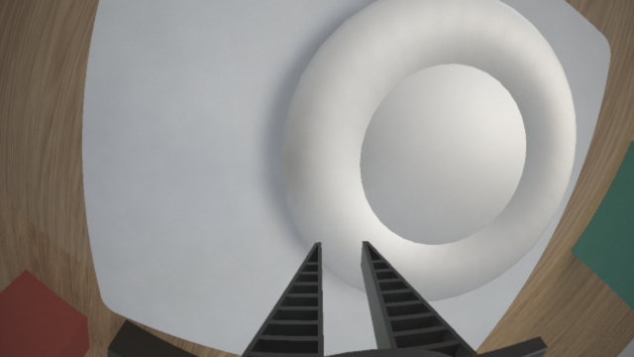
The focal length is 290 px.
**what is distance of the surface at column 633, row 177 to the camera
(in mm) Digits only.**
813

**What depth would a depth sensor at the camera report for the plate located at column 429, row 143 (mm)? Digits only.**
182

**distance from camera to the surface at column 444, row 251 (mm)? Digits only.**
208

**From where this photo was taken, how far away is the surface at column 172, row 268 (mm)? Digits only.**
221

**Estimate how far from the lens the surface at column 581, row 94 is. (in mm) Digits only.**
169

**Given 300 millimetres, is the surface at column 277, row 235 nearer the camera than that?**
yes

